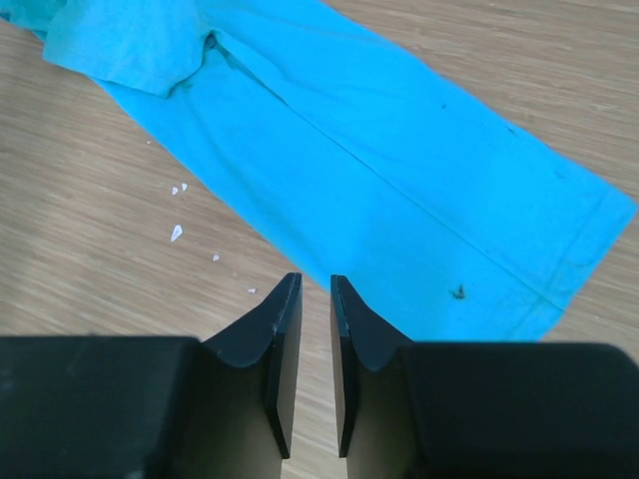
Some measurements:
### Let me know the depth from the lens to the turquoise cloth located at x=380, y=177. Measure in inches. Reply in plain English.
13.4 inches or so.

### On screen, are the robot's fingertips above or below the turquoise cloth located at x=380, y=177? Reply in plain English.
The robot's fingertips appear below the turquoise cloth located at x=380, y=177 in the photo.

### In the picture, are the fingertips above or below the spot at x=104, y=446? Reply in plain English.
The fingertips appear above the spot at x=104, y=446 in the picture.

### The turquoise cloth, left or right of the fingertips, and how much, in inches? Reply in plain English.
From here, 2.1 inches right.

